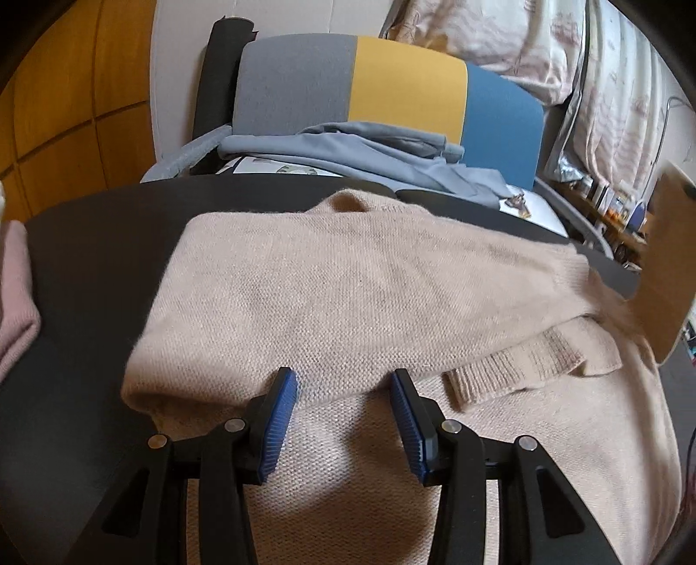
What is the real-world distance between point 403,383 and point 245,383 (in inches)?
2.55

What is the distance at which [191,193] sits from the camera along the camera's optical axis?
0.266 meters

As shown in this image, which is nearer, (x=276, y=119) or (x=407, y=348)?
(x=407, y=348)

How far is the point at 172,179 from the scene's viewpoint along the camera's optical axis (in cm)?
30.0

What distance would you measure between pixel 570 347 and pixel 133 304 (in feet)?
0.974

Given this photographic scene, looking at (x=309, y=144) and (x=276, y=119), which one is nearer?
(x=309, y=144)

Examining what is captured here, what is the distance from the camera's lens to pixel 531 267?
0.181 m

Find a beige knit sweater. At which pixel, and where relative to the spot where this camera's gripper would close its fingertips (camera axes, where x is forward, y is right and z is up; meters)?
(348, 283), offset (0.012, 0.003, 0.044)

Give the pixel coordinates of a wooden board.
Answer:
[670,270]

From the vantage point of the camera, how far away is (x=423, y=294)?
0.142 meters

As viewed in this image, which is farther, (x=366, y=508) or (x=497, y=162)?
(x=497, y=162)

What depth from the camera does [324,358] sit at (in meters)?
0.114

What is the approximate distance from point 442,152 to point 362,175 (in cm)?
32.3

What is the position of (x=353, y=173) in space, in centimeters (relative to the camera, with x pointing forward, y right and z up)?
(54.4, 2.2, 28.4)

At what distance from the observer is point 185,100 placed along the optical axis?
74.3 centimetres

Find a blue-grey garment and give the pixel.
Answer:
[348,148]

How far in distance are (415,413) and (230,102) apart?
0.980 metres

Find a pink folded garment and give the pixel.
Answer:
(15,296)

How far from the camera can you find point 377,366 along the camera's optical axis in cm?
11.4

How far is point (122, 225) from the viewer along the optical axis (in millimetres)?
212

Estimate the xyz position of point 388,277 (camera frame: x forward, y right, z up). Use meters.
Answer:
(0.148, 0.025, 0.013)

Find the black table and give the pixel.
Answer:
(87,283)
